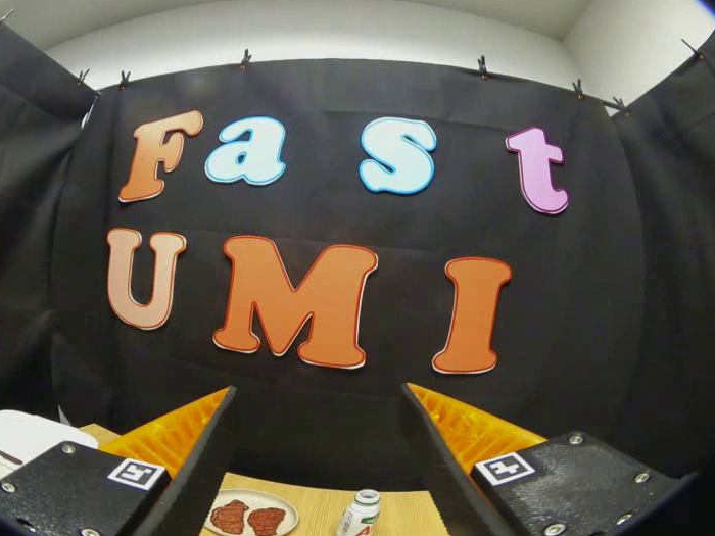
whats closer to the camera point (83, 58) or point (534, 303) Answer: point (534, 303)
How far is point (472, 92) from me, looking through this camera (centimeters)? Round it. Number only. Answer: 79
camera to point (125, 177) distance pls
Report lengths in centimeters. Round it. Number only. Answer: 76
